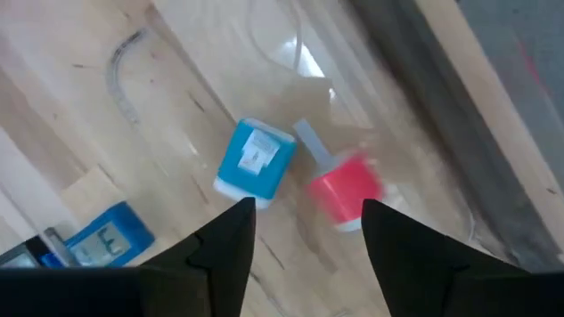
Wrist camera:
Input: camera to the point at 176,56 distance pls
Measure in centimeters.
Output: 17.5cm
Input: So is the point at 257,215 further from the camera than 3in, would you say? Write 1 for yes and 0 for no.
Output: 1
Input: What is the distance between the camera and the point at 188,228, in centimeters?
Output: 19.5cm
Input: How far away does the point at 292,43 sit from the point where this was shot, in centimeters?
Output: 16.8cm
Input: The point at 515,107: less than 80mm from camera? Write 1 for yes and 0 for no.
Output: 0
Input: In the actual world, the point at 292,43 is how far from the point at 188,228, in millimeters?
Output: 137mm
